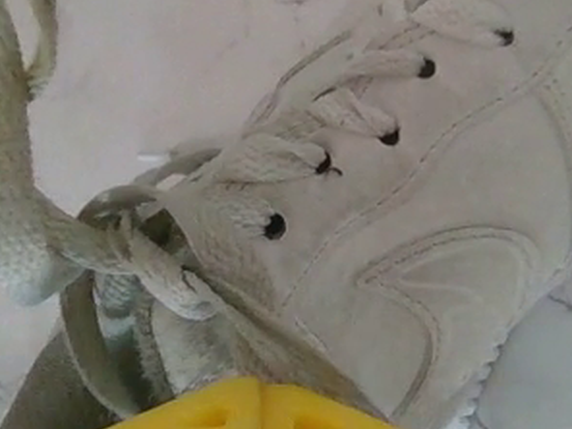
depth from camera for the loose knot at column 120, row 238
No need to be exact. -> ~0.12 m
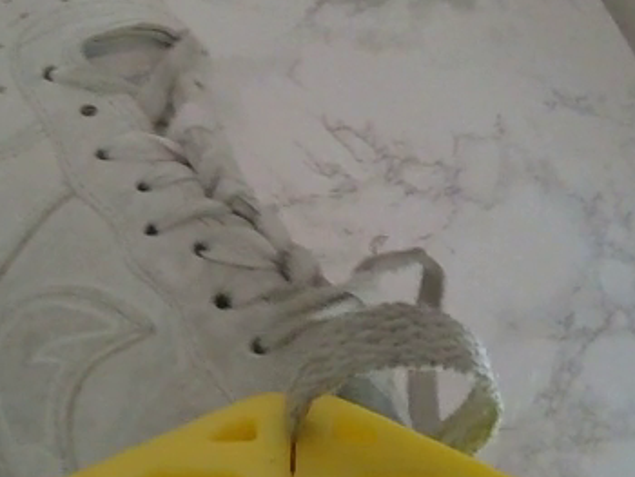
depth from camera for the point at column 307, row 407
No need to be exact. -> ~0.08 m
